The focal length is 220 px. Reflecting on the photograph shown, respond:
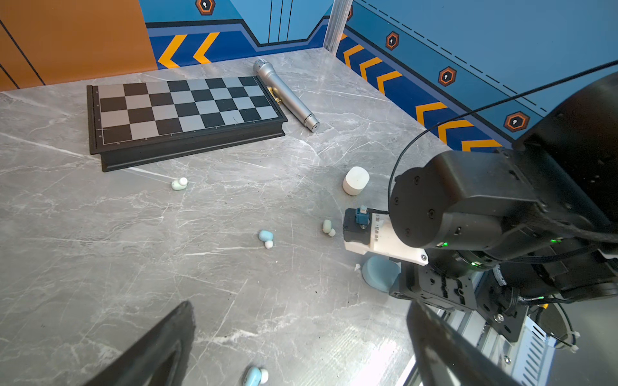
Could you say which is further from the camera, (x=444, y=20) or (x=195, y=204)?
(x=444, y=20)

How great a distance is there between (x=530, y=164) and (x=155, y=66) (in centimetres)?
68.3

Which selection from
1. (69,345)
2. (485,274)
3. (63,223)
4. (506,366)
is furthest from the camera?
(485,274)

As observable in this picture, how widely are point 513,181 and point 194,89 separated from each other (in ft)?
1.612

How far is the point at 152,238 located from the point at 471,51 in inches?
30.73

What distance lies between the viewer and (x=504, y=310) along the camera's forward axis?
0.339 m

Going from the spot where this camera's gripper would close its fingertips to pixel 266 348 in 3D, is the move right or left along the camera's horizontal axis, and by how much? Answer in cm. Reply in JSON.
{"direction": "left", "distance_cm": 4.1}

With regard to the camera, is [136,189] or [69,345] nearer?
[69,345]

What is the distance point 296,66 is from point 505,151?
0.616 meters

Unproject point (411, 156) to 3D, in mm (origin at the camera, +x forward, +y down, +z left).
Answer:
(536, -76, -274)

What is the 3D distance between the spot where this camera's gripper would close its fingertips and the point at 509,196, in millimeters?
140

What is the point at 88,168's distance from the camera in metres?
0.332

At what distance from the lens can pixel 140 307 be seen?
0.252 metres

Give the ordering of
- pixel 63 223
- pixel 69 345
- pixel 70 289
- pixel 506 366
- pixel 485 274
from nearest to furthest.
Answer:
pixel 69 345 → pixel 70 289 → pixel 63 223 → pixel 506 366 → pixel 485 274

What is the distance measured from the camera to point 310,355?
26.4 cm

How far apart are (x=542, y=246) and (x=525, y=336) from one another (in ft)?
0.990

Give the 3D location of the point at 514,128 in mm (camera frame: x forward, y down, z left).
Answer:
(536, -140, -528)

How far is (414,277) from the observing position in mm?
238

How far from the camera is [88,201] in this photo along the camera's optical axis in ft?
1.001

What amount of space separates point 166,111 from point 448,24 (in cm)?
69.6

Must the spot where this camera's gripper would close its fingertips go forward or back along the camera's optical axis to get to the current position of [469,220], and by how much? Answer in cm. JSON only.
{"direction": "forward", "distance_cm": 4.8}

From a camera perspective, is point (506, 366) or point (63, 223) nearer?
point (63, 223)

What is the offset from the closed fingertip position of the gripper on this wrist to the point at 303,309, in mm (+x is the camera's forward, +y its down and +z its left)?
(196, 101, -3)

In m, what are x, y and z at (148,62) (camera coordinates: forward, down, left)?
(0.508, -0.277, 0.357)

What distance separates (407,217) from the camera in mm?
172

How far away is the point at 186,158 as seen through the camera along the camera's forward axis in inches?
15.05

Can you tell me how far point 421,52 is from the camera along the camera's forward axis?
2.048 ft
